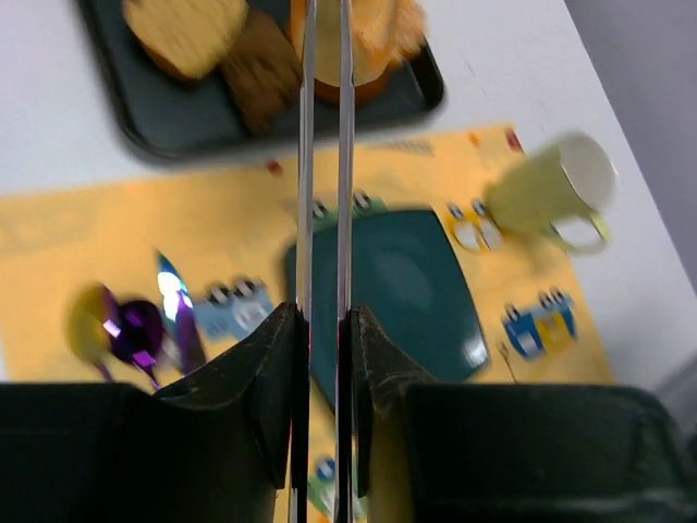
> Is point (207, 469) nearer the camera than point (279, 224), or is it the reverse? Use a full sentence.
Comparing point (207, 469) with point (279, 224), the nearer to the camera is point (207, 469).
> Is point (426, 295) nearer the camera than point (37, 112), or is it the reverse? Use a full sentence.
Comparing point (426, 295) with point (37, 112), the nearer to the camera is point (37, 112).
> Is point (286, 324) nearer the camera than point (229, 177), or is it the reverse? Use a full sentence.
Comparing point (286, 324) with point (229, 177), the nearer to the camera is point (286, 324).
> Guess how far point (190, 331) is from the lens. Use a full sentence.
Point (190, 331) appears at a camera distance of 32.8 cm.
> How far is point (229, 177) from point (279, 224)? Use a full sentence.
The distance of point (229, 177) from point (279, 224) is about 5.9 cm.
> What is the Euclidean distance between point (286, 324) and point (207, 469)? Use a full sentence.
The distance separating point (286, 324) and point (207, 469) is roughly 7.6 cm.
